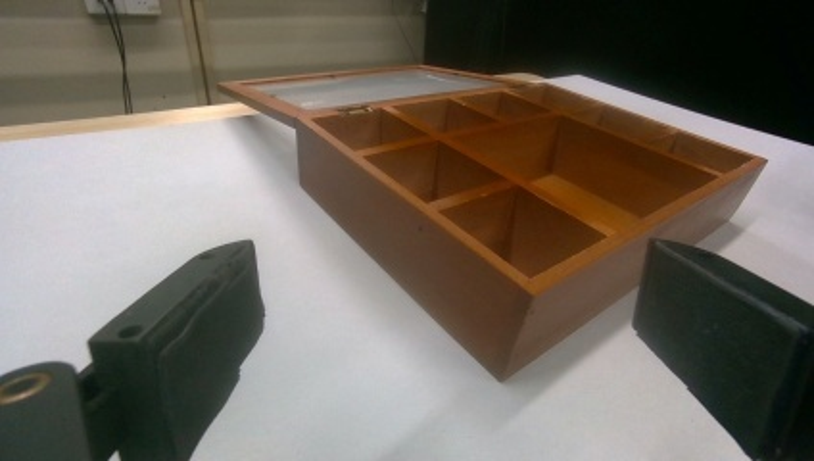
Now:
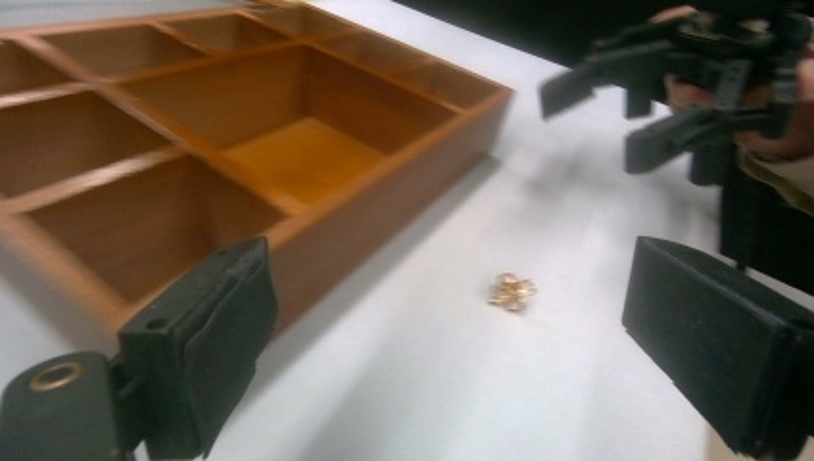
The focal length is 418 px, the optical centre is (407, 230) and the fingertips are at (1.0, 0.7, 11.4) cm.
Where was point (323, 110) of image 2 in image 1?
[566, 168]
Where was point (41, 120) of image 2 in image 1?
[409, 159]
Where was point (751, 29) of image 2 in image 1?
out of view
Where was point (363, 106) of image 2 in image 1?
[611, 166]
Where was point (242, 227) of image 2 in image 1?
[545, 245]
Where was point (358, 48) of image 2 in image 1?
[597, 120]
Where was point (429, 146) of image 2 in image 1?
[699, 199]
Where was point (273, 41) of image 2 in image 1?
[538, 112]
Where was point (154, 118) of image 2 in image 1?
[482, 160]
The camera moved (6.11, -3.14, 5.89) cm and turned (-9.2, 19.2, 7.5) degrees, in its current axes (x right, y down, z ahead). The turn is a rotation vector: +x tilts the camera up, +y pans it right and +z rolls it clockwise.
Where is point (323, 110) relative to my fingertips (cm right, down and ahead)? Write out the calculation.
Same point in image 1: (566, 168)
Lens distortion: small
Corrected for the turn = (566, 168) rotated by (9.2, -19.2, -7.5) degrees = (409, 92)
Disparity in x = 409 - 323 = 86 px
Pixels from centre = 409 - 407 = 2 px
Depth = (focal length * move right - pixels from centre * move ahead) / disparity = (418 * 6.11 - 2 * 5.89) / 86 = (2553.98 - 11.78) / 86 = 2542.2 / 86 = 29.6 cm
Right of the camera = (x - centre x) * depth / focal length = (323 - 407) * 29.6 / 418 = -5.9 cm
Down from the camera = (y - centre y) * depth / focal length = (110 - 230) * 29.6 / 418 = -8.5 cm
From the fingertips = (right, down, depth) - fingertips = (-5.9, -8.5, 29.6) - (1.0, 0.7, 11.4) = (-6.9, -9.2, 18.2) cm
Would closing now pinch that exact spot? no
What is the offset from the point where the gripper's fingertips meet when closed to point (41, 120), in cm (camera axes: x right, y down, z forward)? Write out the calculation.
Same point in image 1: (409, 159)
Lens distortion: small
Corrected for the turn = (409, 159) rotated by (9.2, -19.2, -7.5) degrees = (245, 90)
Disparity in x = 245 - 41 = 204 px
Pixels from centre = 245 - 407 = -162 px
Depth = (focal length * move right - pixels from centre * move ahead) / disparity = (418 * 6.11 - (-162) * 5.89) / 204 = (2553.98 - (-954.18)) / 204 = 3508.16 / 204 = 17.2 cm
Right of the camera ≈ -15.2 cm
Down from the camera ≈ -4.6 cm
From the fingertips = (right, down, depth) - fingertips = (-15.2, -4.6, 17.2) - (1.0, 0.7, 11.4) = (-16.2, -5.3, 5.8) cm
Would closing now pinch that exact spot? no
